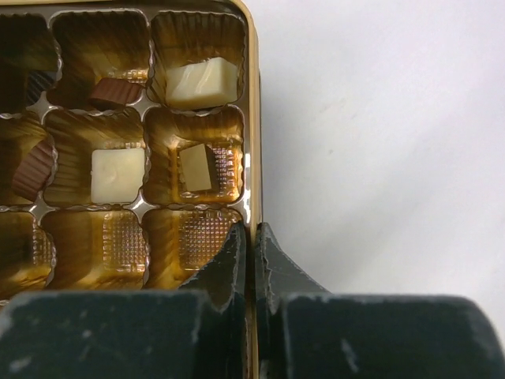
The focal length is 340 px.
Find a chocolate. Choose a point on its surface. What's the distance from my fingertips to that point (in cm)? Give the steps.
Where the fingertips would meet: pixel (251, 229), depth ≈ 15.0 cm
Chocolate: pixel (35, 169), depth ≈ 17.0 cm
Ahead = object depth - fingertip depth = 17.0 - 15.0 = 2.0 cm
Right of the fingertips ≈ -10.9 cm
Down from the fingertips ≈ -2.7 cm
Straight-line distance = √(ahead² + right² + down²) = √(2.0² + (-10.9)² + (-2.7)²) = 11.4 cm
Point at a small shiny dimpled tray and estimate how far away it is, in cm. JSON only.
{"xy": [9, 245], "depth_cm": 17.6}
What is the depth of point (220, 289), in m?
0.08
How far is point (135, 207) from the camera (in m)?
0.16
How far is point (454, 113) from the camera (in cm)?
27.0
